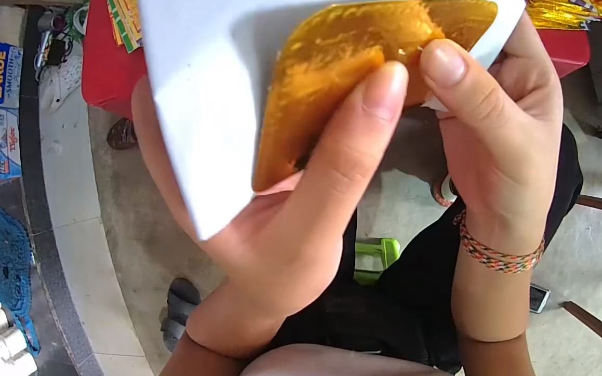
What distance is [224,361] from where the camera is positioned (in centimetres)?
24.3

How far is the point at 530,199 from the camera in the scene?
11.4 cm

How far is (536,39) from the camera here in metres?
0.099

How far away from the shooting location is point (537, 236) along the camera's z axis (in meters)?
0.147

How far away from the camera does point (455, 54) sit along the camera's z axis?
87 mm

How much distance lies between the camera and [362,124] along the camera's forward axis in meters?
0.083

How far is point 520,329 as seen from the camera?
23.7cm
